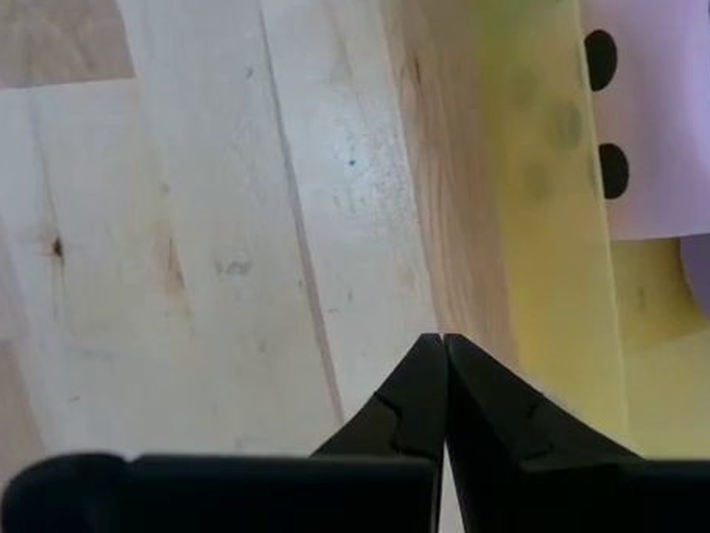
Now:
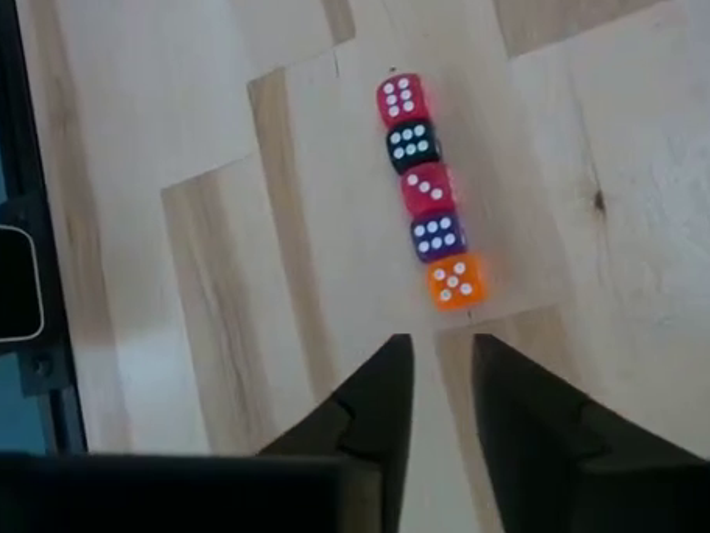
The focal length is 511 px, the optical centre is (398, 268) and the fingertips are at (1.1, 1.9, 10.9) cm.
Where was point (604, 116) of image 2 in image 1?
[68, 170]
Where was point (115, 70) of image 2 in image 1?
out of view
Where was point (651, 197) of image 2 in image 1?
[107, 248]
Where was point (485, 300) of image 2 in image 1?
out of view
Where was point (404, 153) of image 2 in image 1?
out of view
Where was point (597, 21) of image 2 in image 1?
[64, 78]
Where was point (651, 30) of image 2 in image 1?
[115, 100]
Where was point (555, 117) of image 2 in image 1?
[16, 162]
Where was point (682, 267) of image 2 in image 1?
[131, 307]
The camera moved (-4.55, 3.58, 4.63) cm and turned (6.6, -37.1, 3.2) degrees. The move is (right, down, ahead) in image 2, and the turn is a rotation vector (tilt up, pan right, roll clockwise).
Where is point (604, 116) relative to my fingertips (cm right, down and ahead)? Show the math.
In image 1: (68, 170)
Lens distortion: small
With the camera's turn undone = (68, 170) rotated by (-6.6, 37.1, -3.2) degrees = (435, 249)
Shift in x = 435 - 604 = -169 px
Pixels from centre = 435 - 398 = 37 px
Depth = (focal length * move right - pixels from centre * move ahead) / shift = (511 * (-4.55) - 37 * 4.63) / (-169) = (-2325.05 - 171.31) / (-169) = -2496.36 / (-169) = 14.8 cm
Right of the camera = (x - centre x) * depth / focal length = (604 - 398) * 14.8 / 511 = 6.0 cm
Down from the camera = (y - centre y) * depth / focal length = (116 - 268) * 14.8 / 511 = -4.4 cm
From the fingertips = (right, down, depth) - fingertips = (6.0, -4.4, 14.8) - (1.1, 1.9, 10.9) = (4.9, -6.3, 3.9) cm
Between the fingers? no
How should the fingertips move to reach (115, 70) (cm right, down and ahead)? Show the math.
In image 1: out of view, so can't triangulate
Depth: about 19.9 cm
Right of the camera = (x - centre x) * depth / focal length = (115 - 398) * 19.9 / 511 = -11.0 cm
Down from the camera = (y - centre y) * depth / focal length = (70 - 268) * 19.9 / 511 = -7.7 cm
From the fingertips = (right, down, depth) - fingertips = (-11.0, -7.7, 19.9) - (1.1, 1.9, 10.9) = (-12.1, -9.6, 9.0) cm
Between the fingers? no
